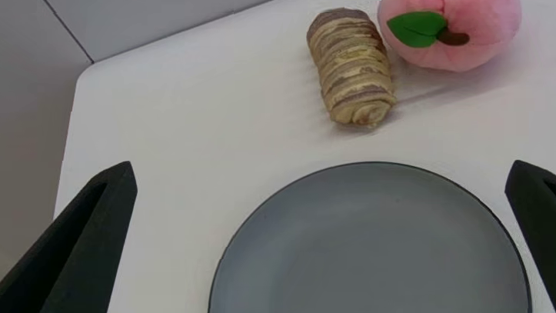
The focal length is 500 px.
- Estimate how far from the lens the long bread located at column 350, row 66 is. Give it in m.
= 0.447
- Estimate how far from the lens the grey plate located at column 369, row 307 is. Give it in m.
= 0.357
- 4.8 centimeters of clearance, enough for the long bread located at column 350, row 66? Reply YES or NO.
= NO
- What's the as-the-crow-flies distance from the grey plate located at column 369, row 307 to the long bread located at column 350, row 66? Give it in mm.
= 217
